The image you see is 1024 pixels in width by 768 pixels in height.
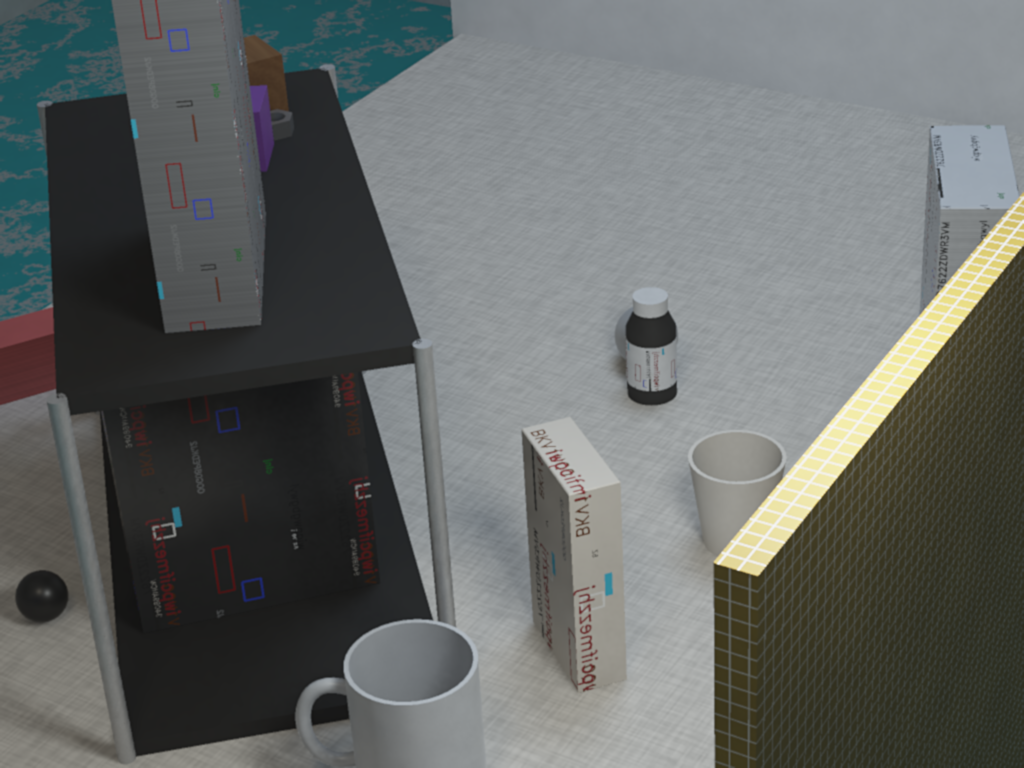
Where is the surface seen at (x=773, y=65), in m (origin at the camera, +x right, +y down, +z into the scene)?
(0.294, -0.358, 2.355)

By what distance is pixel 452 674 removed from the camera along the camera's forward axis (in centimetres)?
140.8

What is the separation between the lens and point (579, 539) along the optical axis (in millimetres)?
1422

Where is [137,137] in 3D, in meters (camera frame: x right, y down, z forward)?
(-0.231, -0.152, 1.292)

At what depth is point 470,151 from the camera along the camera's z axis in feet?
7.457

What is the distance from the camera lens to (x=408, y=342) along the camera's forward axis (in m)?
1.339

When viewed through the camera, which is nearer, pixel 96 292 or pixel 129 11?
pixel 129 11

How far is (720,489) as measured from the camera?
5.160 feet

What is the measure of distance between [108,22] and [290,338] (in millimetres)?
3740

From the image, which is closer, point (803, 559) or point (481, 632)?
point (803, 559)

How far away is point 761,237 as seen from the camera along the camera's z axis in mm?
2067

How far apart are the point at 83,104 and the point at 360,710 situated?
0.612 metres

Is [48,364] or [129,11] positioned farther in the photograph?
[48,364]

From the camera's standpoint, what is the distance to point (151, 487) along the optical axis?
4.896 ft

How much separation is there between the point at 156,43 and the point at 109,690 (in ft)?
1.458

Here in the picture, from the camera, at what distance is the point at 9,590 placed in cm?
163.2

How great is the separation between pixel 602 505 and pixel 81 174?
484mm
